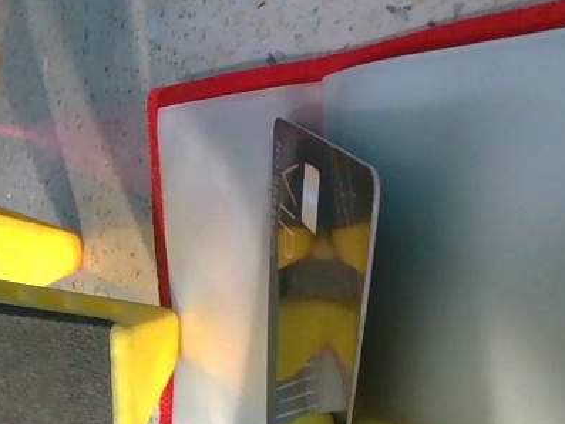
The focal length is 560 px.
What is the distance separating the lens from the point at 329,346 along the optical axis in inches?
3.77

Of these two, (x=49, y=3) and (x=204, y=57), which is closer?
(x=204, y=57)

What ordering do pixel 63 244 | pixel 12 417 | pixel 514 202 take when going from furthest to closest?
1. pixel 63 244
2. pixel 12 417
3. pixel 514 202

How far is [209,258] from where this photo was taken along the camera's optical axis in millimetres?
155

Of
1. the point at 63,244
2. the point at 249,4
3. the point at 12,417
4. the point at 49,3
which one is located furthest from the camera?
the point at 49,3

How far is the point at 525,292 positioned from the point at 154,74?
0.476 feet

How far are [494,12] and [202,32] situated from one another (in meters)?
0.10

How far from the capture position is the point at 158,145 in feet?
0.59

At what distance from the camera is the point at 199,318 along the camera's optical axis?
15.8 cm

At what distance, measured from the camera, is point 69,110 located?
10.19 inches

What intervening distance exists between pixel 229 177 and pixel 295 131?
35mm

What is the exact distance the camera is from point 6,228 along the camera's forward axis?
22.2 centimetres

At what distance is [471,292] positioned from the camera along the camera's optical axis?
0.09m

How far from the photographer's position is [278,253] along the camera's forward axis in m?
0.12

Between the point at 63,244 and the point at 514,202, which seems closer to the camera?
the point at 514,202

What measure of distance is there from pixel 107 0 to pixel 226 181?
0.12 metres

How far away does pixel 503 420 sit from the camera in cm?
8.4

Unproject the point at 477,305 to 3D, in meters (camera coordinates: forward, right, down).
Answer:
(0.089, 0.032, 0.015)

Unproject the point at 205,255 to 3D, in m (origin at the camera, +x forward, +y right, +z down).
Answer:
(0.157, -0.021, 0.012)

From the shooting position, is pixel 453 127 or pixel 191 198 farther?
pixel 191 198

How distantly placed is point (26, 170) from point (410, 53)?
264 millimetres

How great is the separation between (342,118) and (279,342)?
0.05 meters

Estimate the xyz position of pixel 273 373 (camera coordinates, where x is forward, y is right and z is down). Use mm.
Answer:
(120, -2, 35)
